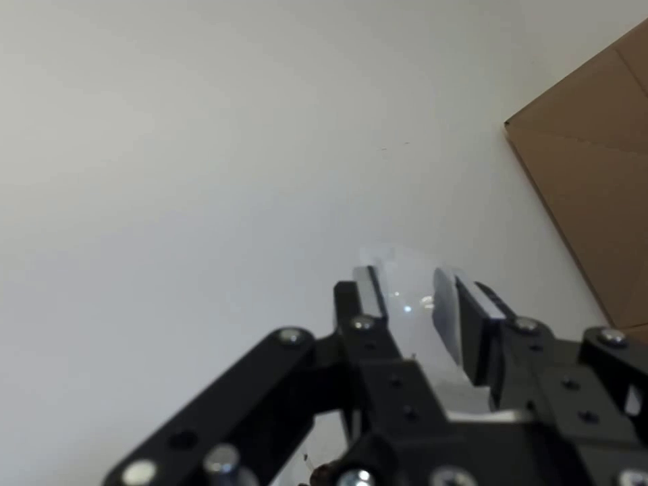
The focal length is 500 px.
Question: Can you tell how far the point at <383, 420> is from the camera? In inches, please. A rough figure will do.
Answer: 3in

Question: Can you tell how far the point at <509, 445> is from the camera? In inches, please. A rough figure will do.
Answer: 4in

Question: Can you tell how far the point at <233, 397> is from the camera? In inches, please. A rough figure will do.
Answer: 4in

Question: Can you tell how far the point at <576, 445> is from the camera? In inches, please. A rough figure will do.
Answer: 3in

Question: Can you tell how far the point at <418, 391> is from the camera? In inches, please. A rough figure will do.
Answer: 4in

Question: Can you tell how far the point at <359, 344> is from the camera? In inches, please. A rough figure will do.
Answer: 5in

